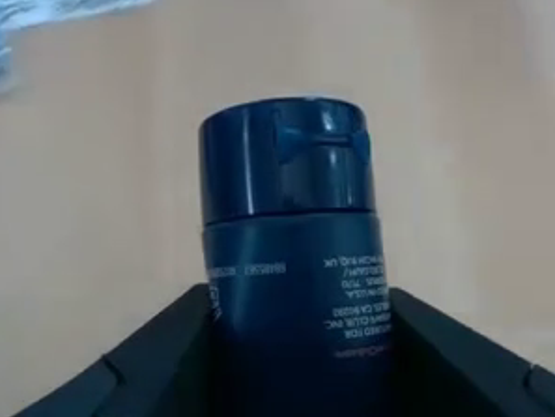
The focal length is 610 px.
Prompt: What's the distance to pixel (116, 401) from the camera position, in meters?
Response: around 0.063 m

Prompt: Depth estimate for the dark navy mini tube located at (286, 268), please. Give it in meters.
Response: around 0.088 m

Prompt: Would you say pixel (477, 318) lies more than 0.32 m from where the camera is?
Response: nope

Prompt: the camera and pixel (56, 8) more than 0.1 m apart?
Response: yep

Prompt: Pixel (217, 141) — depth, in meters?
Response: around 0.094 m

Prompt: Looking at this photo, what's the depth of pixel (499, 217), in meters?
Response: around 0.194 m

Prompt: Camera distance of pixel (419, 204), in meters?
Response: around 0.189 m

